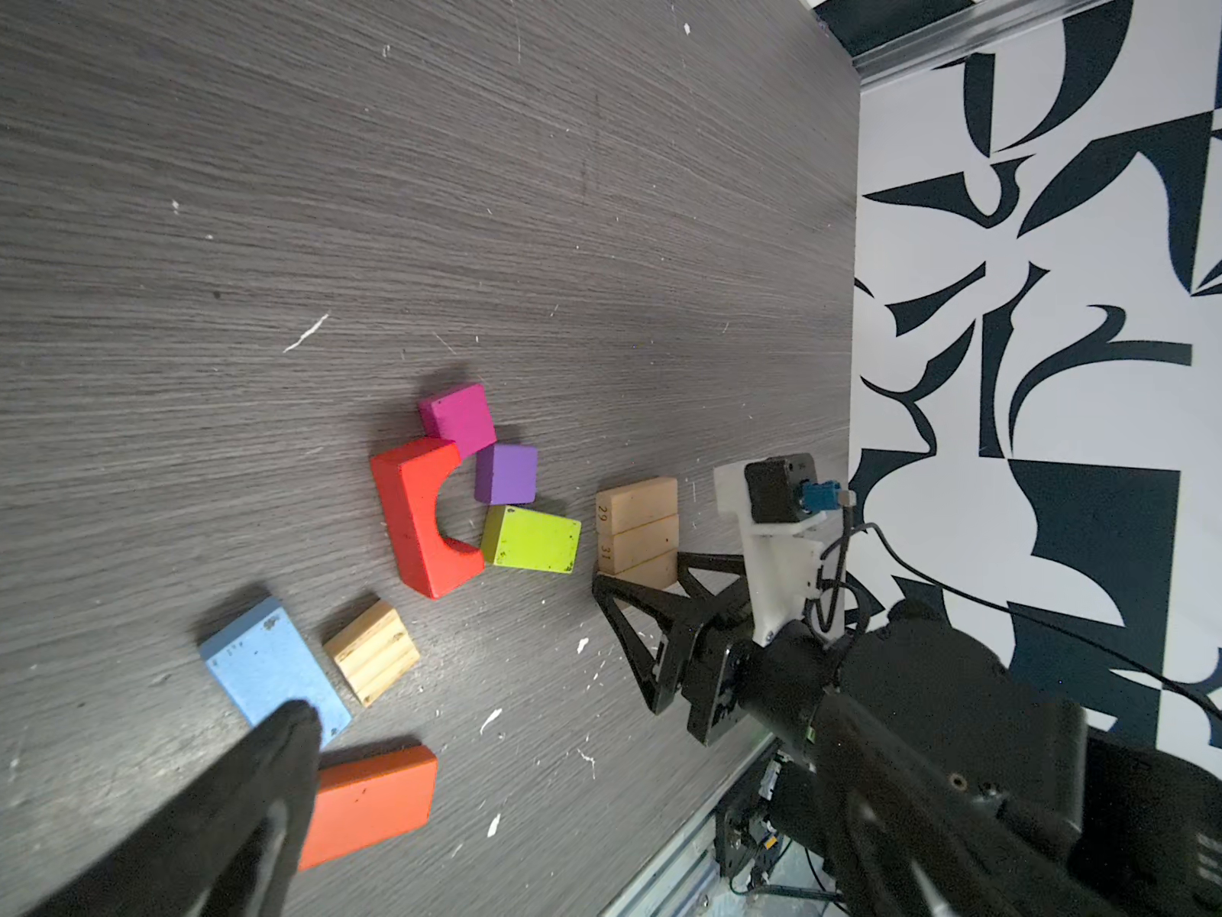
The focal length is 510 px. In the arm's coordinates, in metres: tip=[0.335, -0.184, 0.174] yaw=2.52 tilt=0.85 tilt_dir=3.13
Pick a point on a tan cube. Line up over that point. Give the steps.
Tan cube: pixel (371, 651)
Where the gripper would land: (286, 564)
Error right in the image ≈ 0.030 m
Error up in the image ≈ -0.039 m
Image right, in the arm's axes = (cos(yaw), sin(yaw)) = (cos(2.52), sin(2.52)) = (-0.813, 0.582)
Image up, in the arm's axes = (-sin(yaw), cos(yaw)) = (-0.582, -0.813)
Move = error right * image right + error up * image up = 0.030 * (-0.813, 0.582) + (-0.039) * (-0.582, -0.813) = (-0.002, 0.049) m
New position = tip + move = (0.335, -0.184) + (-0.002, 0.049) = (0.333, -0.135) m
Distance to move = sqrt((-0.002)^2 + 0.049^2) = 0.049 m
Lined up already (within 0.02 m)? 0.049 >= 0.02, so no
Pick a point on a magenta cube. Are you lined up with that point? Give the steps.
Magenta cube: pixel (453, 415)
Where the gripper would land: (286, 564)
Error right in the image ≈ 0.069 m
Error up in the image ≈ 0.058 m
Image right, in the arm's axes = (cos(yaw), sin(yaw)) = (cos(2.52), sin(2.52)) = (-0.813, 0.582)
Image up, in the arm's axes = (-sin(yaw), cos(yaw)) = (-0.582, -0.813)
Move = error right * image right + error up * image up = 0.069 * (-0.813, 0.582) + 0.058 * (-0.582, -0.813) = (-0.090, -0.007) m
New position = tip + move = (0.335, -0.184) + (-0.090, -0.007) = (0.245, -0.191) m
Distance to move = sqrt((-0.090)^2 + (-0.007)^2) = 0.090 m
Lined up (within 0.02 m)? 0.090 >= 0.02, so no
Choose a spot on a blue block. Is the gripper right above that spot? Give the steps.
Blue block: pixel (260, 660)
Where the gripper would land: (286, 564)
Error right in the image ≈ -0.013 m
Error up in the image ≈ -0.029 m
Image right, in the arm's axes = (cos(yaw), sin(yaw)) = (cos(2.52), sin(2.52)) = (-0.813, 0.582)
Image up, in the arm's axes = (-sin(yaw), cos(yaw)) = (-0.582, -0.813)
Move = error right * image right + error up * image up = -0.013 * (-0.813, 0.582) + (-0.029) * (-0.582, -0.813) = (0.027, 0.016) m
New position = tip + move = (0.335, -0.184) + (0.027, 0.016) = (0.362, -0.168) m
Distance to move = sqrt(0.027^2 + 0.016^2) = 0.031 m
Lined up (within 0.02 m)? 0.031 >= 0.02, so no
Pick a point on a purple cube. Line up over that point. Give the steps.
Purple cube: pixel (504, 463)
Where the gripper would land: (286, 564)
Error right in the image ≈ 0.100 m
Error up in the image ≈ 0.035 m
Image right, in the arm's axes = (cos(yaw), sin(yaw)) = (cos(2.52), sin(2.52)) = (-0.813, 0.582)
Image up, in the arm's axes = (-sin(yaw), cos(yaw)) = (-0.582, -0.813)
Move = error right * image right + error up * image up = 0.100 * (-0.813, 0.582) + 0.035 * (-0.582, -0.813) = (-0.102, 0.030) m
New position = tip + move = (0.335, -0.184) + (-0.102, 0.030) = (0.233, -0.154) m
Distance to move = sqrt((-0.102)^2 + 0.030^2) = 0.106 m
Lined up already (within 0.02 m)? 0.106 >= 0.02, so no
